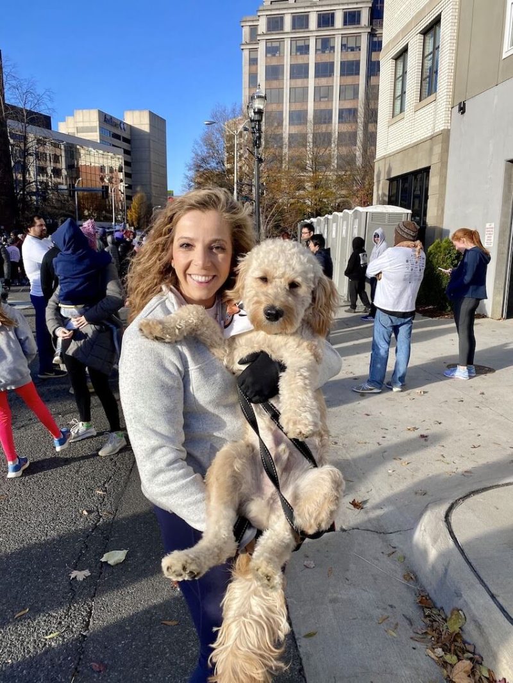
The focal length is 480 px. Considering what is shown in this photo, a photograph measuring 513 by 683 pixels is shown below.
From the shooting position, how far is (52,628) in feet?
8.55

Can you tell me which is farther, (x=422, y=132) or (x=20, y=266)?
(x=20, y=266)

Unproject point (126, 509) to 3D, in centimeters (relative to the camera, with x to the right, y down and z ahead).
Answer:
(-105, 135, 383)

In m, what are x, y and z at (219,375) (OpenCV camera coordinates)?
(-0.15, 0.13, 1.88)

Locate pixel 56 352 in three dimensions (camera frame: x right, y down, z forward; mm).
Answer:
(-2539, 143, 6062)

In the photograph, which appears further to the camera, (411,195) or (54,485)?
(411,195)

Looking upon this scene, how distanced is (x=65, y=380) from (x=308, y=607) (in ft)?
18.3

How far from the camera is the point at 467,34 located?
39.3 feet

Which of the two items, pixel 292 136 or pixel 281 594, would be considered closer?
pixel 281 594

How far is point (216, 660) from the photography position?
160cm

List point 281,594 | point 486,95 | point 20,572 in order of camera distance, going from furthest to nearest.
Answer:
1. point 486,95
2. point 20,572
3. point 281,594

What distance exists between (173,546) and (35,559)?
72.7 inches

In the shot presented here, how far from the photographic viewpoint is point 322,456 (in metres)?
2.05

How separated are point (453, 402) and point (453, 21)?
11.5 metres

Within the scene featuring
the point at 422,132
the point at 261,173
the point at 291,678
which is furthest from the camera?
the point at 261,173

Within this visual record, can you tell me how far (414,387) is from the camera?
22.0ft

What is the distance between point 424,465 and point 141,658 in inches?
116

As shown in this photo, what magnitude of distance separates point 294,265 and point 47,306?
4.03 meters

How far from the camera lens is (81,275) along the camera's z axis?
16.6ft

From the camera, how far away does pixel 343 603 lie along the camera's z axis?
8.98 feet

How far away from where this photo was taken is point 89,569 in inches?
122

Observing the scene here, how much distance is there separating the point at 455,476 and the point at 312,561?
5.70ft

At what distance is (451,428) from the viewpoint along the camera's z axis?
5258 mm
